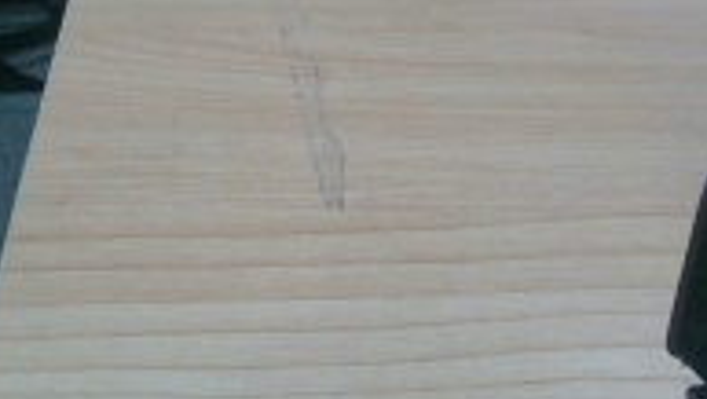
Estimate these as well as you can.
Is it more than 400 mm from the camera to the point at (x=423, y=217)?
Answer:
No.
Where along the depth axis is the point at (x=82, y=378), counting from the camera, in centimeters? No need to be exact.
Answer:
16
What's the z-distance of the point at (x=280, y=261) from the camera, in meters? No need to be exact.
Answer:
0.19
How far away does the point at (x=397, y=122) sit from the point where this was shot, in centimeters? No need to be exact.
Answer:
24
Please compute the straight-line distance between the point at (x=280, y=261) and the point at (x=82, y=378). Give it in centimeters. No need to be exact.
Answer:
5
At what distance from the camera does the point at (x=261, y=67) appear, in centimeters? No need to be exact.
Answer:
25
